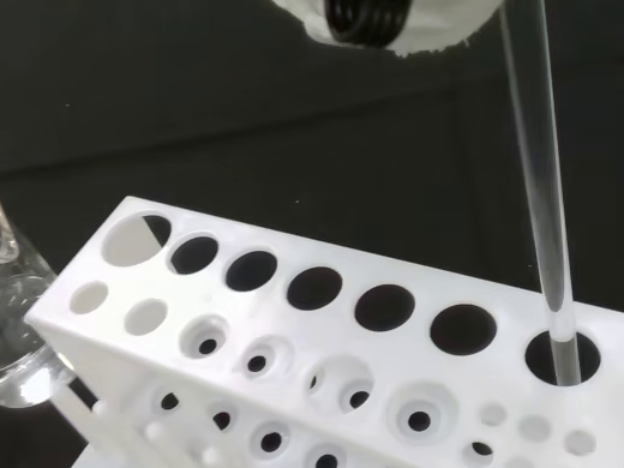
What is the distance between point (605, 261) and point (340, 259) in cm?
15.2

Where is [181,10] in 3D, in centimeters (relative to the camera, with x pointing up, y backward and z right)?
(19.1, -63.1, -11.1)

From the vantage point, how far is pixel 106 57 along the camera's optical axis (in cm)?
60.9

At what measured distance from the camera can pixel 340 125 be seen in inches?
18.59

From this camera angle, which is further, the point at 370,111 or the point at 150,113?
the point at 150,113

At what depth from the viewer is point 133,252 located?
0.33m

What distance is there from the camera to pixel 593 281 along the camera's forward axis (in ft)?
1.14

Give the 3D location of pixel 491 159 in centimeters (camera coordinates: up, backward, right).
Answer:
(4.3, -41.8, 10.2)

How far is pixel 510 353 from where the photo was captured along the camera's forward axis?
0.23 m

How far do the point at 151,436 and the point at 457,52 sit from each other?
0.34 metres

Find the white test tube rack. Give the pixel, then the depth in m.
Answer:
(381, 375), 0.236 m

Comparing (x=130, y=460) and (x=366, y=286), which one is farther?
(x=130, y=460)

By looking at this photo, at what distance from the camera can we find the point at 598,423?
0.683 ft

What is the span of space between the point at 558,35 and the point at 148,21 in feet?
1.12

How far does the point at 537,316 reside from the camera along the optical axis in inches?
9.30

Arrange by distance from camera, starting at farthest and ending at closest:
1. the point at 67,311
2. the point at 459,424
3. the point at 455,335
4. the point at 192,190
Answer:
the point at 192,190 > the point at 455,335 > the point at 67,311 > the point at 459,424

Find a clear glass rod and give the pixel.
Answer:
(540, 180)

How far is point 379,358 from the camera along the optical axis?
0.789 feet

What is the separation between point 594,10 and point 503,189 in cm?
17.0
